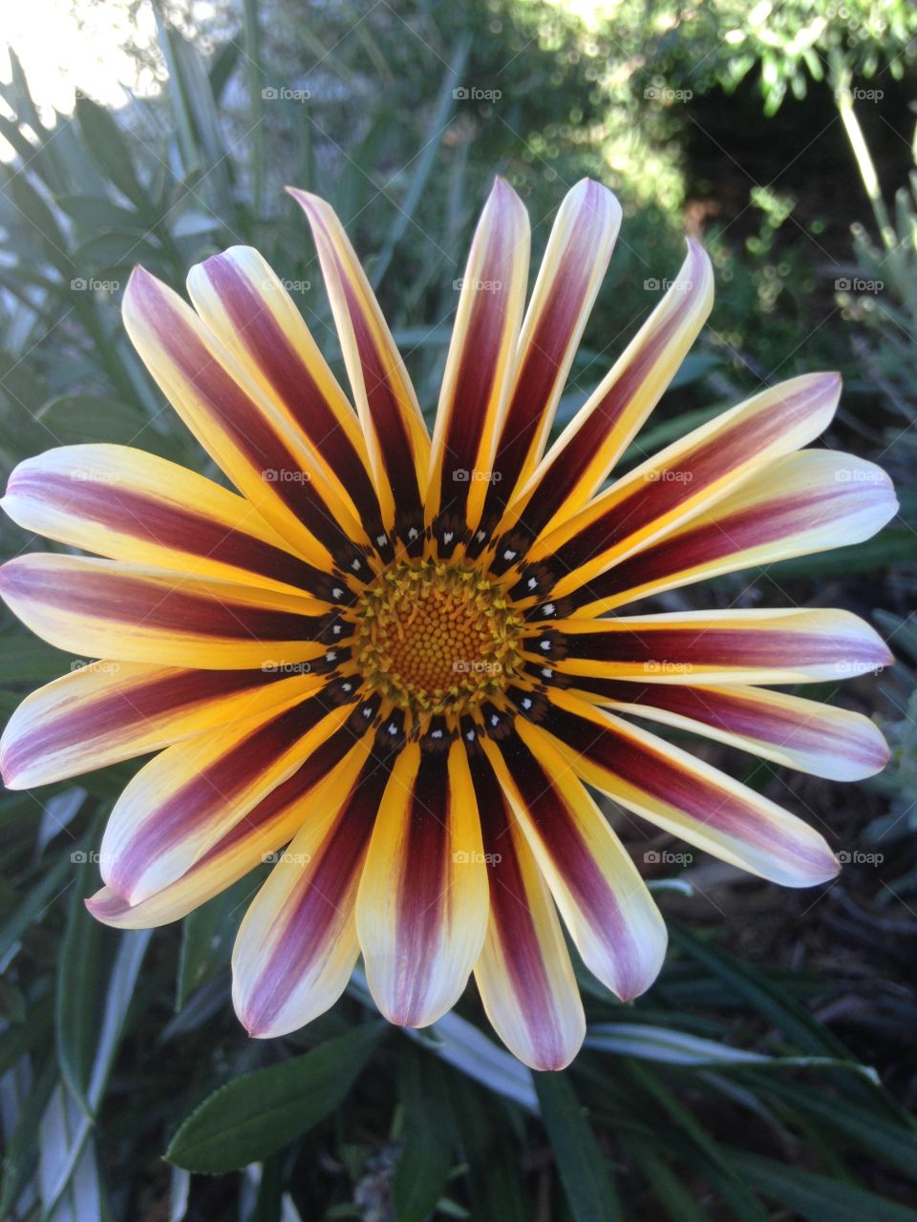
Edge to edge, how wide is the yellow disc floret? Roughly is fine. The yellow disc floret: about 0.02 meters.
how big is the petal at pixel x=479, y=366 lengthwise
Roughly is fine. Approximately 0.03 meters.
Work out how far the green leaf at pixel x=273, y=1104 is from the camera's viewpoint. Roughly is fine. 0.13 meters from the camera.
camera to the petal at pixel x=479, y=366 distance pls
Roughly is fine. 0.12 meters.
